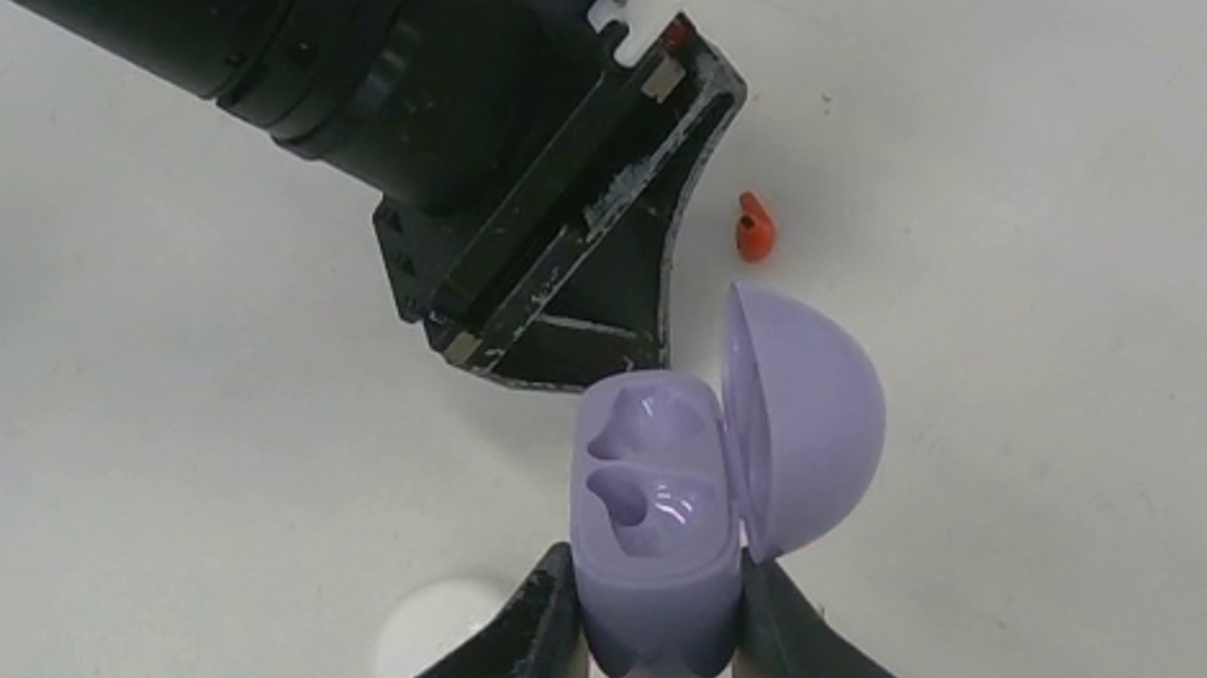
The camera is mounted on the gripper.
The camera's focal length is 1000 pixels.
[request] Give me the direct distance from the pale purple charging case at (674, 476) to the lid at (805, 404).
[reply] 0.8 inches
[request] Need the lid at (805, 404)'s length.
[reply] 1.1 inches
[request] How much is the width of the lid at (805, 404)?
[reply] 0.8 inches
